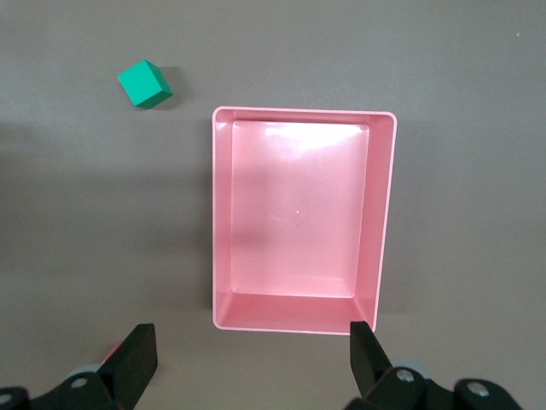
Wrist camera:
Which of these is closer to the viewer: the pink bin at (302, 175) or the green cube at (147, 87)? The green cube.
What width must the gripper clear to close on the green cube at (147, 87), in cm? 6.0 centimeters.
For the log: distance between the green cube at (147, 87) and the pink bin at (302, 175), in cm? 26.6 centimeters.
